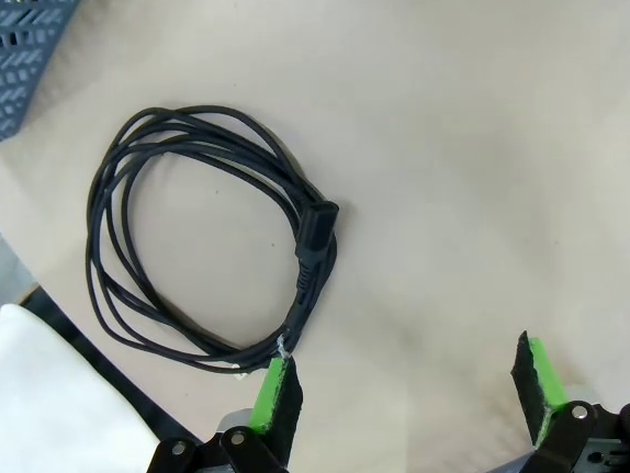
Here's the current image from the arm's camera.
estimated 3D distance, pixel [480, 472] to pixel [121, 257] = 338 millimeters.
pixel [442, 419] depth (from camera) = 262 millimeters.
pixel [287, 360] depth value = 131 millimeters.
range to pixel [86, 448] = 275 millimeters.
